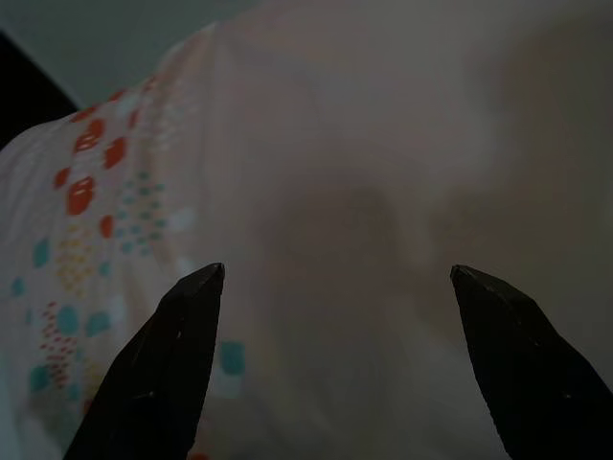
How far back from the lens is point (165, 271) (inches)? 9.9
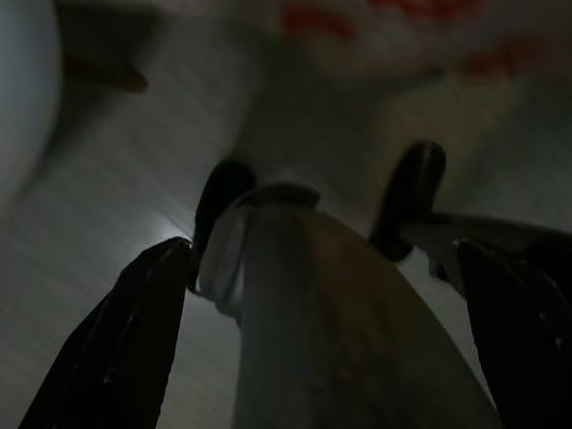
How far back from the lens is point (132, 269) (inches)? 3.5
